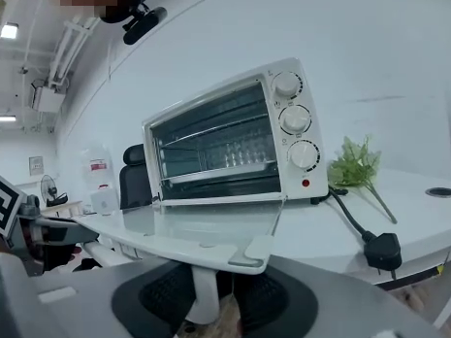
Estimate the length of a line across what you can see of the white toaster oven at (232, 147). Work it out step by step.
Real size ~ 24.1 cm
Opposite edges: (221, 84), (242, 203)
Apparent size = sqrt((242 - 221)**2 + (203 - 84)**2) = 121 px
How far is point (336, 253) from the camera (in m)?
0.106
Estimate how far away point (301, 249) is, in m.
0.132
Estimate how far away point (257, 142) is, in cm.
48.8
